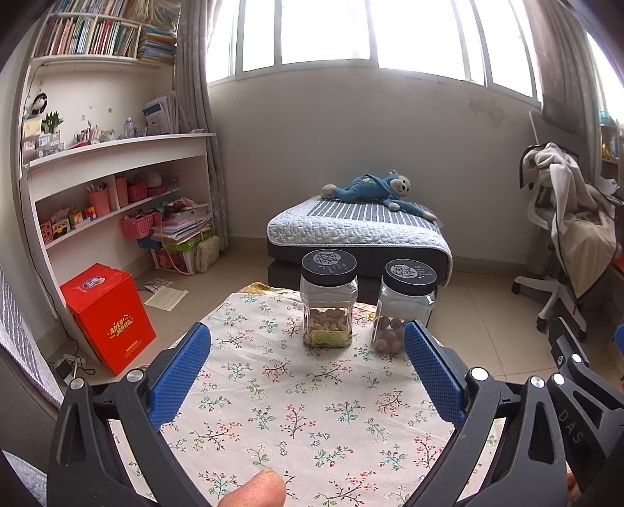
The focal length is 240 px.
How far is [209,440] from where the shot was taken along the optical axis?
0.816ft

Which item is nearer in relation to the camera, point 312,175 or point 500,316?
point 500,316

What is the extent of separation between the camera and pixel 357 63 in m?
0.886

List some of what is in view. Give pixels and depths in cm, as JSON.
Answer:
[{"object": "red box", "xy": [109, 316], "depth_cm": 56.4}, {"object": "floral tablecloth", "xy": [304, 410], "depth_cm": 31.0}]

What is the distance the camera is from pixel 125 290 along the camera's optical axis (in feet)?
2.065

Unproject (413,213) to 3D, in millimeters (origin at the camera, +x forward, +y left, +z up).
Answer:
(782, -375, 158)

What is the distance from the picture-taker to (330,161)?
1.145 meters

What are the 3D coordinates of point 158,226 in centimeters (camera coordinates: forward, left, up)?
(107.6, 77.7, 16.4)

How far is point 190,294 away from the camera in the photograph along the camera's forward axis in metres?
1.051

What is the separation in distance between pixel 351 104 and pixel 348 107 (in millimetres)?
25

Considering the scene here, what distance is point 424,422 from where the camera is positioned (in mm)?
266

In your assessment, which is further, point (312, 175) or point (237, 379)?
point (312, 175)

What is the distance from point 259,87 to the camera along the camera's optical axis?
1044 mm

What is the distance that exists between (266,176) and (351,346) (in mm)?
1079

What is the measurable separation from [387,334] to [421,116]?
106.9 cm

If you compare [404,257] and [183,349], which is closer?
[183,349]

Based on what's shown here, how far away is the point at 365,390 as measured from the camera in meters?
0.338

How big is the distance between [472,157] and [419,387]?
3.777 ft
